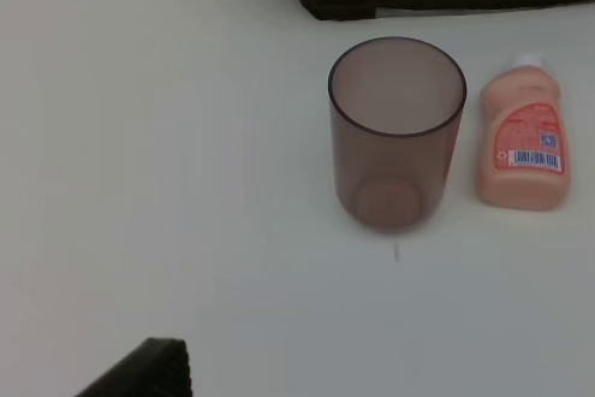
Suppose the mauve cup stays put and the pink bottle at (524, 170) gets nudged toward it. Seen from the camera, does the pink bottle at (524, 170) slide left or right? Left
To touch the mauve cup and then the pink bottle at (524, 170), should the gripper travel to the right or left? Right
